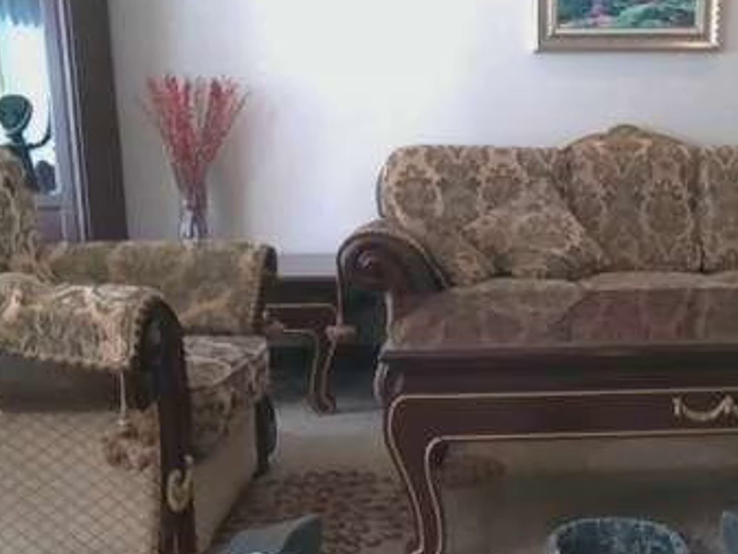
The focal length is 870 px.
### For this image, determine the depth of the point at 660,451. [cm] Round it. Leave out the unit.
254

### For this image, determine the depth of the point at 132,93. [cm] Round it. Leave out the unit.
386

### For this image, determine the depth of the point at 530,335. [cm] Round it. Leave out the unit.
185

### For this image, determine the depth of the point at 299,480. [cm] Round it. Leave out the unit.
247

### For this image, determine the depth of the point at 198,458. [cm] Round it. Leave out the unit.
188

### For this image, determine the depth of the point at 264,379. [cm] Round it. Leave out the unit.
222

